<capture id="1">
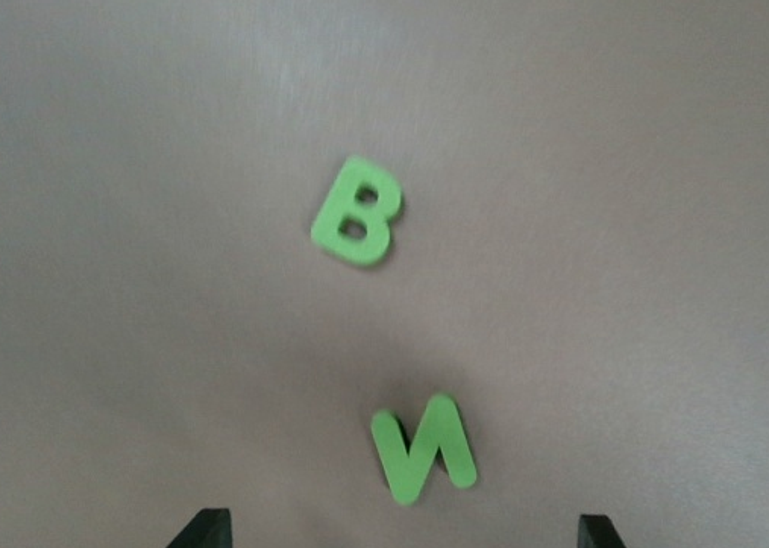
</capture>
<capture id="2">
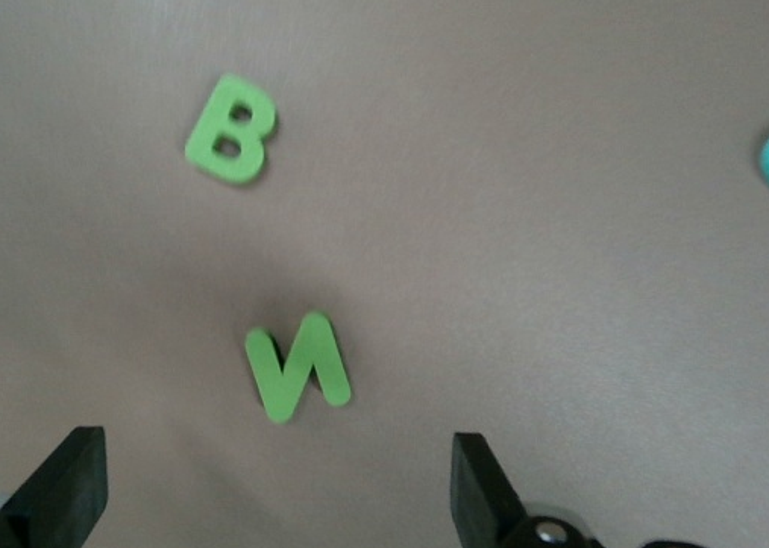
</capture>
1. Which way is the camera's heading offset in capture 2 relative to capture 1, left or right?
right
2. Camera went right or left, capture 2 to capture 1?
left
